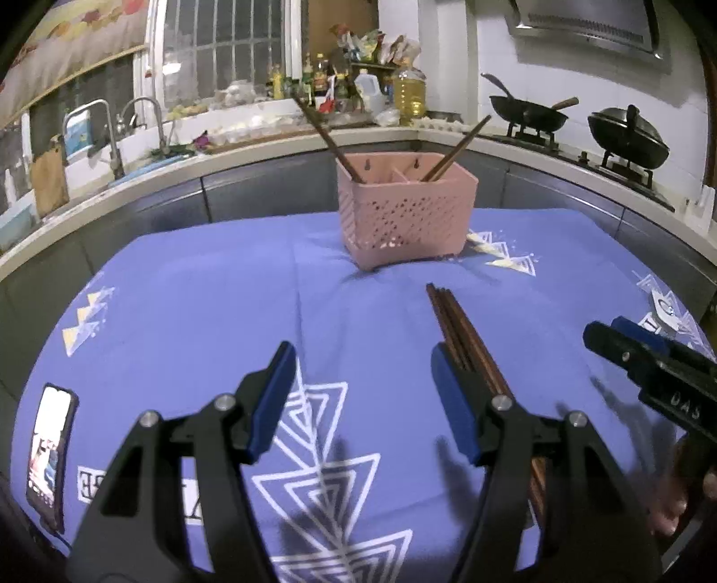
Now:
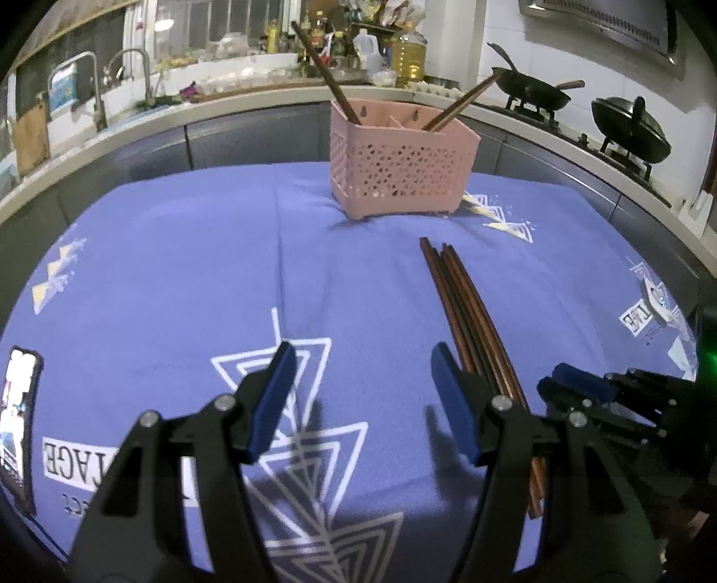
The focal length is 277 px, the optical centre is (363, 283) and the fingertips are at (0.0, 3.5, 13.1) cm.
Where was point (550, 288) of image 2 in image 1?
[553, 319]
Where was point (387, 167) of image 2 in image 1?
[392, 220]
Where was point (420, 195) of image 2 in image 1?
[425, 242]
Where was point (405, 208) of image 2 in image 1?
[412, 255]
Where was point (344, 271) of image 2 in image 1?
[356, 322]
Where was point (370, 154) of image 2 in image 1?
[375, 210]
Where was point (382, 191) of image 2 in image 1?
[389, 242]
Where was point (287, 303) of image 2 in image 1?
[306, 352]
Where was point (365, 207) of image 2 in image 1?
[375, 258]
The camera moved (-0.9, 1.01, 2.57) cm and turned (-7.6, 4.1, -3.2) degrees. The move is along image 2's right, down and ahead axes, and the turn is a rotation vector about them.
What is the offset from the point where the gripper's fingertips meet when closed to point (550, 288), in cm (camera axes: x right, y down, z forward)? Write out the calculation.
In image 1: (553, 319)
Lens distortion: too large to triangulate
Depth by eye ~ 25.0 cm
Right of the camera ~ 20.2 cm
Down from the camera ~ 0.5 cm
From the fingertips = (right, down, depth) - fingertips = (20.2, 0.5, 25.0) - (0.0, 3.5, 13.1) = (20.2, -3.0, 11.9) cm
Would the fingertips close on that exact spot? no
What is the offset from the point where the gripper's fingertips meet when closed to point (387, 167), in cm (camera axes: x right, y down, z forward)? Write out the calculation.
In image 1: (392, 220)
Lens distortion: too large to triangulate
Depth by eye ~ 26.4 cm
Right of the camera ~ 2.5 cm
Down from the camera ~ -11.8 cm
From the fingertips = (right, down, depth) - fingertips = (2.5, -11.8, 26.4) - (0.0, 3.5, 13.1) = (2.5, -15.3, 13.3) cm
Would the fingertips close on that exact spot? no
